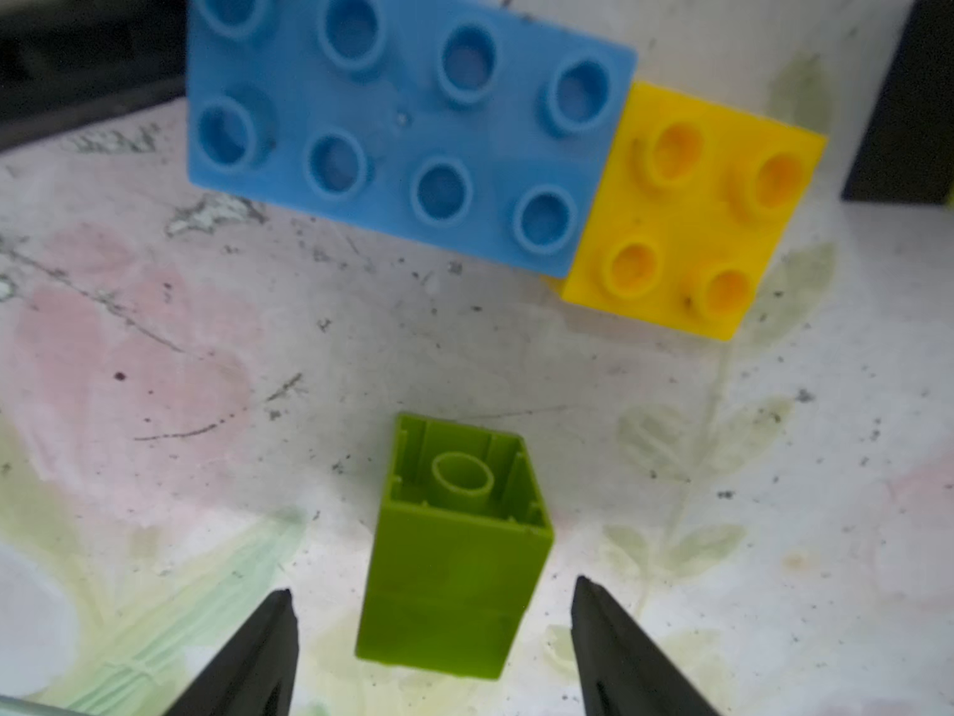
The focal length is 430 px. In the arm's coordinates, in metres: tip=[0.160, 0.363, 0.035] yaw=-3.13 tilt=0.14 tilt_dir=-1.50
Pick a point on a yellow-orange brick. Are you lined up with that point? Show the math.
Yellow-orange brick: at (708, 169)
Going straight down, the gripper lands at: (433, 616)
Gap right in the picture ≈ 0.041 m
Gap up in the picture ≈ 0.086 m
Picture right, in the arm's axes = (cos(yaw), sin(yaw)) = (cos(-3.13), sin(-3.13)) = (-1.000, -0.012)
Picture up, in the arm's axes = (-sin(yaw), cos(yaw)) = (0.012, -1.000)
Move = gap right × picture right + gap up × picture up = 0.041 × (-1.000, -0.012) + 0.086 × (0.012, -1.000) = (-0.040, -0.086) m
Target = tip + move = (0.160, 0.363) + (-0.040, -0.086) = (0.120, 0.277) m
Distance to move = √((-0.040)² + (-0.086)²) = 0.095 m
Lined up (within 0.02 m)? 0.095 ≥ 0.02, so no
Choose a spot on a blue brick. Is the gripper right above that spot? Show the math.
Blue brick: at (418, 119)
Going straight down, the gripper lands at: (433, 616)
Gap right in the picture ≈ -0.003 m
Gap up in the picture ≈ 0.091 m
Picture right, in the arm's axes = (cos(yaw), sin(yaw)) = (cos(-3.13), sin(-3.13)) = (-1.000, -0.012)
Picture up, in the arm's axes = (-sin(yaw), cos(yaw)) = (0.012, -1.000)
Move = gap right × picture right + gap up × picture up = -0.003 × (-1.000, -0.012) + 0.091 × (0.012, -1.000) = (0.004, -0.091) m
Target = tip + move = (0.160, 0.363) + (0.004, -0.091) = (0.164, 0.272) m
Distance to move = √(0.004² + (-0.091)²) = 0.091 m
Lined up (within 0.02 m)? 0.091 ≥ 0.02, so no
